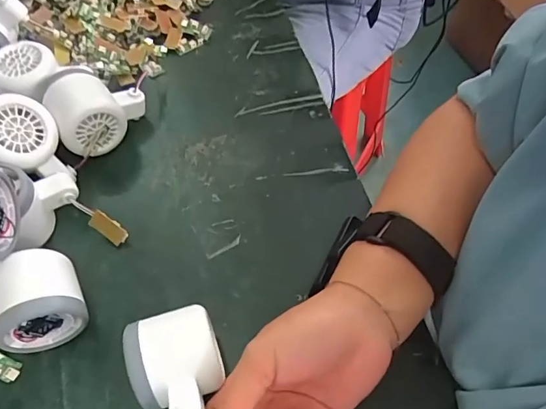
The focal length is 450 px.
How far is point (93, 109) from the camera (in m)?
0.380
